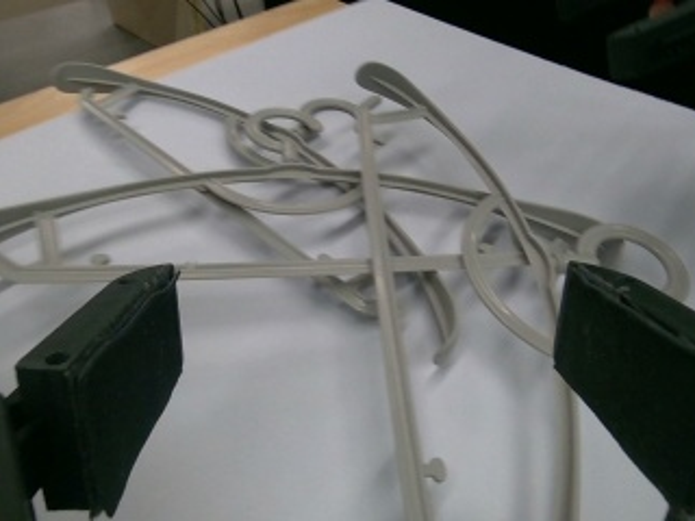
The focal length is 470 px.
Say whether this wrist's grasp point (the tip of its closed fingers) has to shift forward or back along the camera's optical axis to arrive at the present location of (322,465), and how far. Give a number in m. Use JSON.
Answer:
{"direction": "forward", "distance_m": 0.110}

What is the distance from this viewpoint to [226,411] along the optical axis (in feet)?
0.775

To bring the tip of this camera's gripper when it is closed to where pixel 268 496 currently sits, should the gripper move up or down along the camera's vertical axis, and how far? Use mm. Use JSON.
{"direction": "down", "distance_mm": 100}

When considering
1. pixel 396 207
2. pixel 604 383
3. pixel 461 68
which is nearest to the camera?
pixel 604 383

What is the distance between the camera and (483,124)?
1.449ft

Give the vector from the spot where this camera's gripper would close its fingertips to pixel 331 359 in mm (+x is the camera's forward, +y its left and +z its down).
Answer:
(149, 12, 48)

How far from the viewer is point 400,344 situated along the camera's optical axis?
0.258 metres

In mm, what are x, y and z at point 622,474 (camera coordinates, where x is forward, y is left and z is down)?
(236, -133, 104)

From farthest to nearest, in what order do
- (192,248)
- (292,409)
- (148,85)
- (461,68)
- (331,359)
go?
(461,68) > (148,85) > (192,248) > (331,359) > (292,409)

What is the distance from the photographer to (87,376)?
0.062 m

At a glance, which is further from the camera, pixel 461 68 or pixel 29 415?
pixel 461 68

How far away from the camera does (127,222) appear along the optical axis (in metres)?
0.318

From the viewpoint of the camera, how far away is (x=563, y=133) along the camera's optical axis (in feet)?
1.448

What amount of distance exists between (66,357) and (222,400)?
189mm

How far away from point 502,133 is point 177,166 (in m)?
0.286

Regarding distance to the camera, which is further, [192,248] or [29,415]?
[192,248]

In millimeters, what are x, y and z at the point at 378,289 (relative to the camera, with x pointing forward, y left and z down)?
(271, -17, 17)

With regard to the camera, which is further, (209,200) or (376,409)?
(209,200)

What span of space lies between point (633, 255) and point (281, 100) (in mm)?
316

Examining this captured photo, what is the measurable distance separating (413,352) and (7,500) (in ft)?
0.782

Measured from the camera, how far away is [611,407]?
3.36 inches

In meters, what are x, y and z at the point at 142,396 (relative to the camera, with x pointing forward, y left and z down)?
(0.078, 0.035, 0.023)

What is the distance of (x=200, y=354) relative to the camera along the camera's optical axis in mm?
256

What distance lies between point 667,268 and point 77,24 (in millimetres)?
2232

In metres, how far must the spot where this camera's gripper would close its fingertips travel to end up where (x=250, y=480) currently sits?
0.147

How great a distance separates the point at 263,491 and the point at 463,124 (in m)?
0.354

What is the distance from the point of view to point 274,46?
1.695 ft
